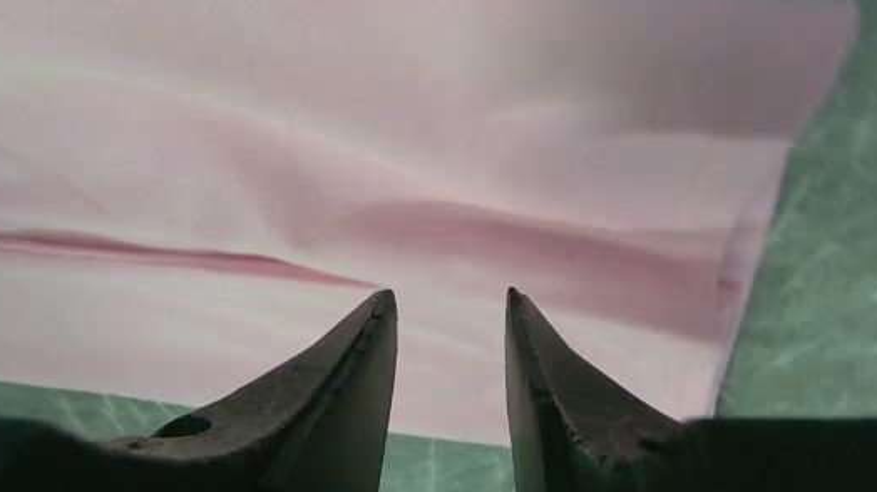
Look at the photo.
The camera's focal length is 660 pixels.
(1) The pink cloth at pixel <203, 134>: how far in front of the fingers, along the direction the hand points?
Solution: 2.9 in in the pointing direction.
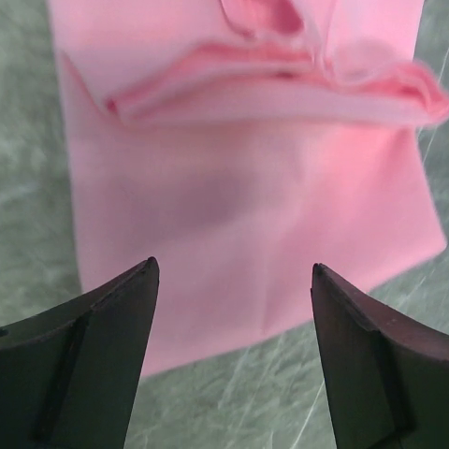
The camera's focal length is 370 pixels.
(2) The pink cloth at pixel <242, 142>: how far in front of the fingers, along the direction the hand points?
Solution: 3.4 in in the pointing direction.
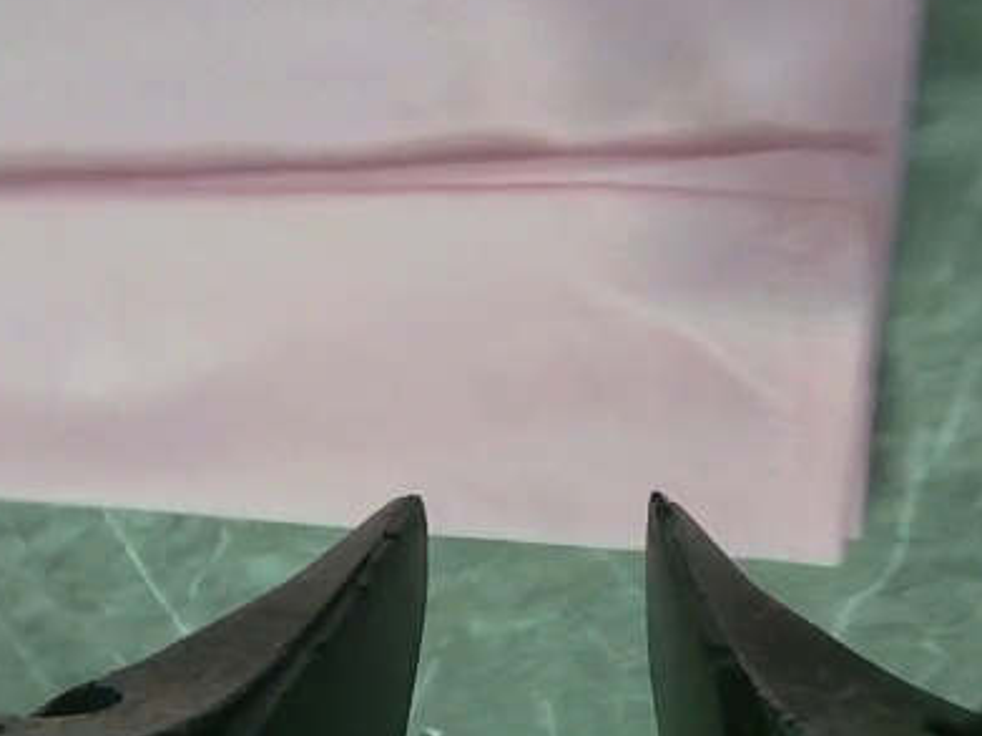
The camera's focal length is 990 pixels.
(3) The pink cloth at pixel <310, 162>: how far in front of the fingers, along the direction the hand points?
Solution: 3.2 in in the pointing direction.
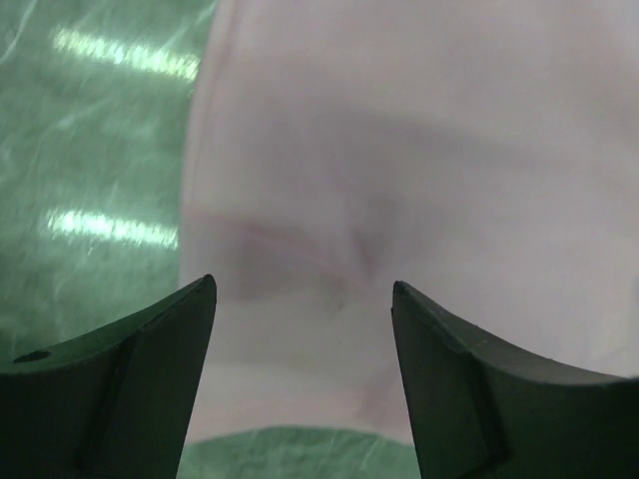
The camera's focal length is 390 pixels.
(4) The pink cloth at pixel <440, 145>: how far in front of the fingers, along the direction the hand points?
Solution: 3.2 in in the pointing direction.
